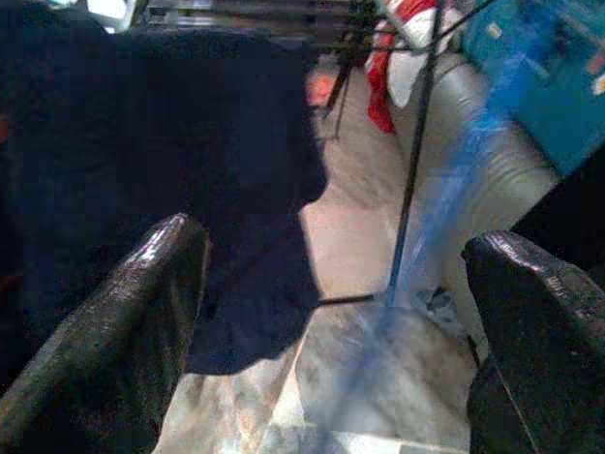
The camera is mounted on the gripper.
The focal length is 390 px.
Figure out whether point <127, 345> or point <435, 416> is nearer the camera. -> point <127, 345>
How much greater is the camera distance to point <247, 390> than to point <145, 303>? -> about 0.715 m
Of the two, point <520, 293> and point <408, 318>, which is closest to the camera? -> point <520, 293>
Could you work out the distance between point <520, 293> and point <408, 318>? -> about 0.904 m
